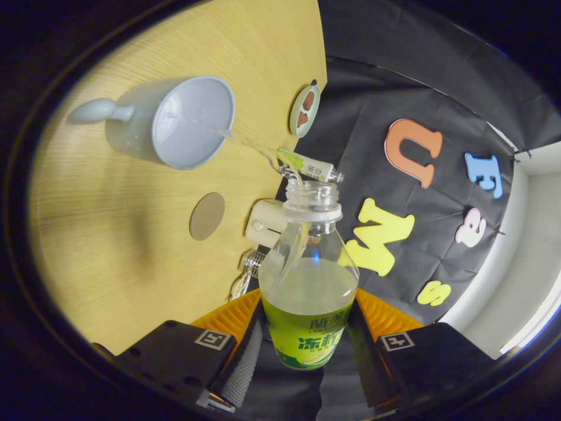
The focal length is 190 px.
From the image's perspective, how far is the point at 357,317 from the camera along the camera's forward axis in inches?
3.57

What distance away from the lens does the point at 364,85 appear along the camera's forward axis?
1.965 feet

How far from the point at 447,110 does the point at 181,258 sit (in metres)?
1.27

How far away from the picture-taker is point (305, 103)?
55.4cm

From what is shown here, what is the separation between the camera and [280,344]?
0.11 m

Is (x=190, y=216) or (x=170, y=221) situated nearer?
(x=170, y=221)

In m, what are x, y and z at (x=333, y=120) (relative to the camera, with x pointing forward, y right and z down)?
(0.681, 0.207, -0.437)

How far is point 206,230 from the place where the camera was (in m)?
0.42

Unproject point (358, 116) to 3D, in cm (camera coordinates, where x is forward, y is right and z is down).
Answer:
(65.3, 31.1, -46.3)

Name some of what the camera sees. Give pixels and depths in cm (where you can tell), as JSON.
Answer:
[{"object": "shiny metal clip", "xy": [248, 271]}, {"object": "light wooden table", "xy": [124, 245]}, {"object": "white box", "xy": [265, 223], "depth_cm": 54.1}, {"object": "small dish", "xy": [305, 110], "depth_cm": 59.6}, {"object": "bottle", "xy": [308, 280], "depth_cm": 9.1}, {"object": "pale blue cup", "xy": [176, 124]}]

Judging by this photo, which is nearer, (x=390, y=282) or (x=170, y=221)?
(x=170, y=221)

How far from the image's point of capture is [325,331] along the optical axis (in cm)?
9.0

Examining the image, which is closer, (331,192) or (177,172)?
(331,192)

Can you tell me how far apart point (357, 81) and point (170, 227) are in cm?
93.2

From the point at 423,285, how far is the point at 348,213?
27.51 inches

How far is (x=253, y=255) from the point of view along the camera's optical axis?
0.70m

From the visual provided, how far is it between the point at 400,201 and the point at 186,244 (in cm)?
81.4

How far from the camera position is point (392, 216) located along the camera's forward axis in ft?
2.40
